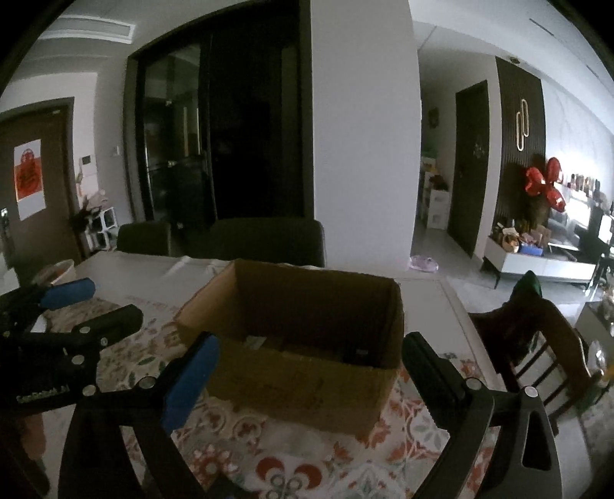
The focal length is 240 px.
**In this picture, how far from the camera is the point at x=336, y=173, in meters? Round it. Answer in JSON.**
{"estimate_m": 1.2}

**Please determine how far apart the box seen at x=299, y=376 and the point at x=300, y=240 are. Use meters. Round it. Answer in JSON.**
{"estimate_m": 0.5}

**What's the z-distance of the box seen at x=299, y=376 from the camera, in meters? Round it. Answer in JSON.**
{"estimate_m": 0.2}

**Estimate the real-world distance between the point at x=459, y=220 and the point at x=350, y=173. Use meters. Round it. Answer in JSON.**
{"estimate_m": 2.2}

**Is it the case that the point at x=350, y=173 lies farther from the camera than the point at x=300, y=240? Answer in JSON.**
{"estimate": true}

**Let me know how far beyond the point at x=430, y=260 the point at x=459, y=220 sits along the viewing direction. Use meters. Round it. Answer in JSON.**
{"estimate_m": 0.9}

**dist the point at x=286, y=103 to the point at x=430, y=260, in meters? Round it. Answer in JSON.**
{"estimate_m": 1.5}

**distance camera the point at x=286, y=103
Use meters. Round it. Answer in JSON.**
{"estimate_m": 1.2}

